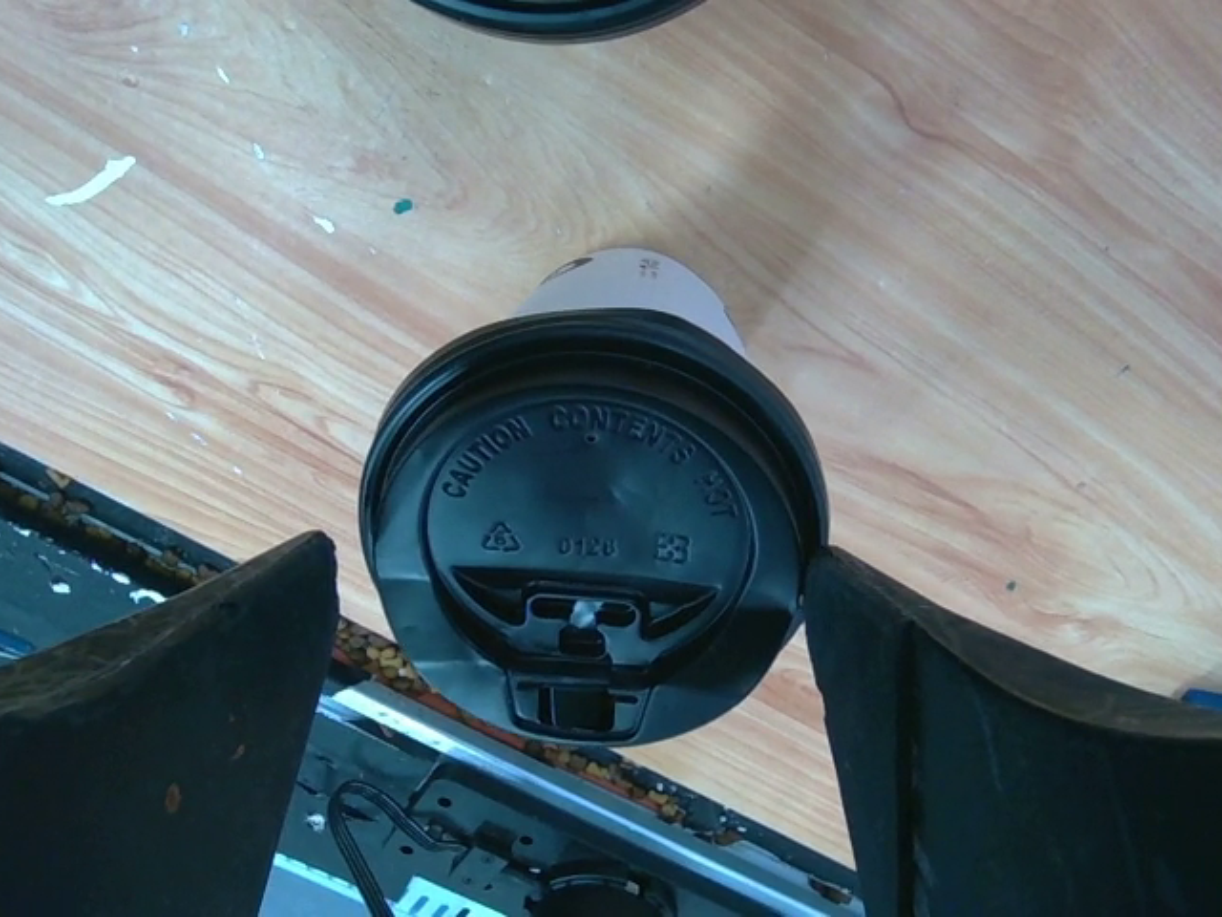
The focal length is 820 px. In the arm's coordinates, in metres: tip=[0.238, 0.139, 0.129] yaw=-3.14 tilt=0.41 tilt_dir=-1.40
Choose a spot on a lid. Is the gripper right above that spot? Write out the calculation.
Lid: pixel (594, 505)
Where the gripper would land: (568, 552)
Offset right in the image ~ 0.005 m
Offset up in the image ~ 0.011 m
Image right, in the arm's axes = (cos(yaw), sin(yaw)) = (cos(-3.14), sin(-3.14)) = (-1.000, -0.002)
Image up, in the arm's axes = (-sin(yaw), cos(yaw)) = (0.002, -1.000)
Move = offset right * image right + offset up * image up = 0.005 * (-1.000, -0.002) + 0.011 * (0.002, -1.000) = (-0.005, -0.011) m
Goal = tip + move = (0.238, 0.139) + (-0.005, -0.011) = (0.233, 0.128) m
Distance to move = sqrt((-0.005)**2 + (-0.011)**2) = 0.012 m
Lined up (within 0.02 m)? 0.012 < 0.02, so yes
